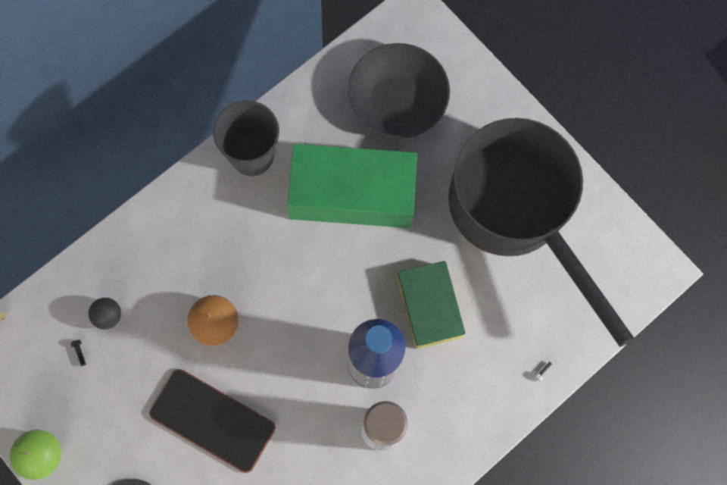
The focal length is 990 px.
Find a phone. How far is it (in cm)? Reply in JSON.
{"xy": [212, 420], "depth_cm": 129.3}
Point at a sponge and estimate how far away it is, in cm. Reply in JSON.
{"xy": [430, 305], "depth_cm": 131.3}
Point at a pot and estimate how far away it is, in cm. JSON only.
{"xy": [525, 200], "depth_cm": 138.2}
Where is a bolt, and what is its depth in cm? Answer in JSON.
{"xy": [79, 352], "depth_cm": 130.9}
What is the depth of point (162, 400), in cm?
129.8
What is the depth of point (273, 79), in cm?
209.3
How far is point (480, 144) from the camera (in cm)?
137.2
